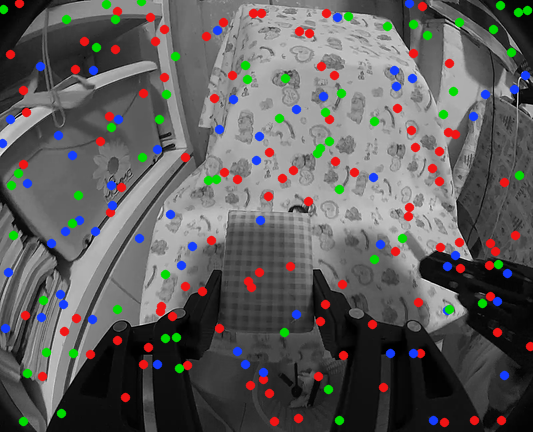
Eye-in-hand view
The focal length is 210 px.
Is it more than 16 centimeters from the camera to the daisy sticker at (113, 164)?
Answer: yes
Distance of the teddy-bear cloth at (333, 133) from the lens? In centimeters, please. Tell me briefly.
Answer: Around 27.2 centimeters.
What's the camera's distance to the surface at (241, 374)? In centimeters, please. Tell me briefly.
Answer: Close to 48.2 centimeters.
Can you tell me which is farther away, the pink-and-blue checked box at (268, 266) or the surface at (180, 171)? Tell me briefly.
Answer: The surface at (180, 171), by depth.
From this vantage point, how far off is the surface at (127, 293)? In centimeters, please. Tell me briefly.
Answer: Roughly 33.0 centimeters from the viewpoint.
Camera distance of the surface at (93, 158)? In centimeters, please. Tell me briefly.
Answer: Roughly 26.0 centimeters.
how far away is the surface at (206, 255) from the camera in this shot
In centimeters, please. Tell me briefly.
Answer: Approximately 29.4 centimeters.
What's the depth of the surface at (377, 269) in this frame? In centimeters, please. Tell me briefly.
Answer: Looks like 25.9 centimeters.
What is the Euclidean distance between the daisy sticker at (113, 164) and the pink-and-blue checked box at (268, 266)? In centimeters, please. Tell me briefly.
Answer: Roughly 40.0 centimeters in a straight line.
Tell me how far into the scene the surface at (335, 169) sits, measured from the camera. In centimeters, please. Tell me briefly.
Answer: 30.8 centimeters.
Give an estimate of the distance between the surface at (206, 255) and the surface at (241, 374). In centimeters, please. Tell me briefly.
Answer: Around 44.4 centimeters.
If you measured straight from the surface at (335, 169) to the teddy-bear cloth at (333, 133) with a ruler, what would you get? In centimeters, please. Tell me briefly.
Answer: 6.1 centimeters
